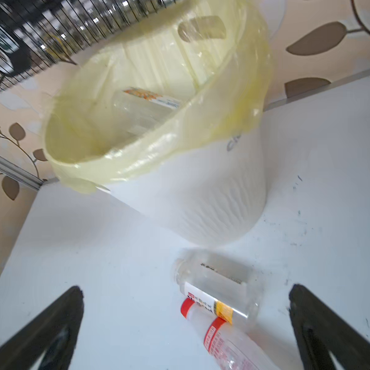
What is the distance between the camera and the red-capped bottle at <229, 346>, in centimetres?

27.8

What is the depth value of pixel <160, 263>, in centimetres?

43.7

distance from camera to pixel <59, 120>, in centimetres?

27.6

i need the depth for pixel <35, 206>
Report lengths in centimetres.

76.6

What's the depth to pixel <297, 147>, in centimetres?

42.7

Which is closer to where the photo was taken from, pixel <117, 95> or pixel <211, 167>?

pixel <211, 167>

